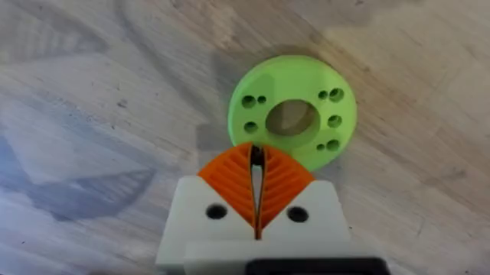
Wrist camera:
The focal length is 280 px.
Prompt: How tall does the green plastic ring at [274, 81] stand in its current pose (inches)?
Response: It stands 0.9 in high.

